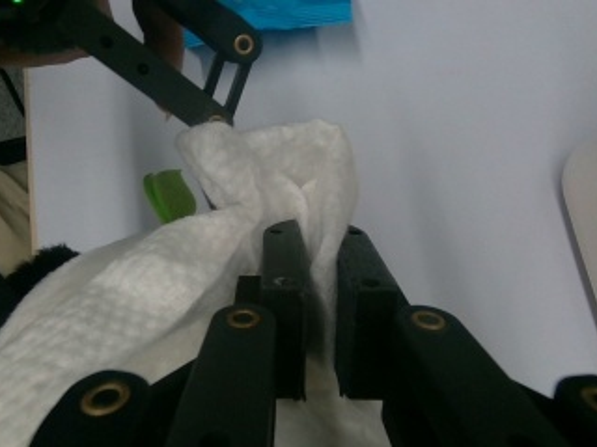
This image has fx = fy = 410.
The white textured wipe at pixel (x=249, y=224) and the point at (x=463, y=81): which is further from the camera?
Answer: the point at (x=463, y=81)
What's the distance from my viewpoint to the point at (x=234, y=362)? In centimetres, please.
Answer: approx. 6.0 cm
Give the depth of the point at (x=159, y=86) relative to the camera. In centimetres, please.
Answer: approx. 12.1 cm
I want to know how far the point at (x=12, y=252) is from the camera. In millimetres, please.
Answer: approx. 334 mm
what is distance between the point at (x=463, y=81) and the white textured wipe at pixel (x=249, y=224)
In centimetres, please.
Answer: approx. 23.0 cm
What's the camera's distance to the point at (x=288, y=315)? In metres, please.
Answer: approx. 0.077 m
